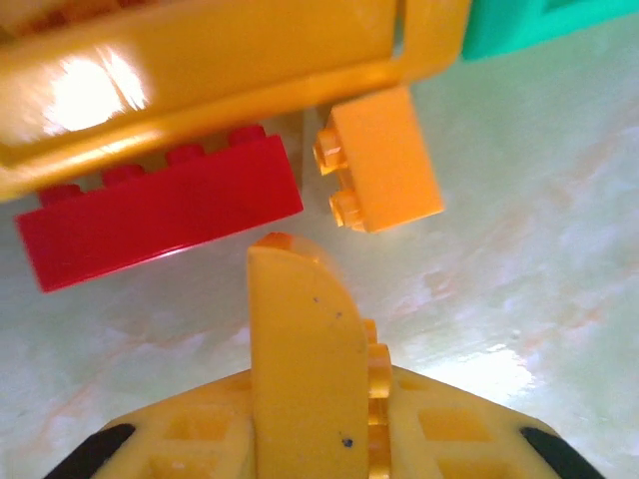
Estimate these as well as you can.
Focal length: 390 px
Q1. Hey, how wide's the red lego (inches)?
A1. 0.8 in

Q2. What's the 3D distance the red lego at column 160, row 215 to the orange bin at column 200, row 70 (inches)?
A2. 1.3 in

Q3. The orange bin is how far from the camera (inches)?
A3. 3.2 in

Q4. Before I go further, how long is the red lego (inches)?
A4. 2.5 in

